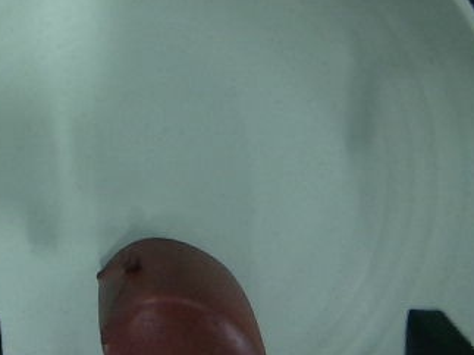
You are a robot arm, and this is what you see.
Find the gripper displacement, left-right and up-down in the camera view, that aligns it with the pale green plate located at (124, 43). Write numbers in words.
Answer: left two centimetres; up seven centimetres
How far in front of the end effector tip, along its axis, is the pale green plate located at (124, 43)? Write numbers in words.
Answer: three centimetres
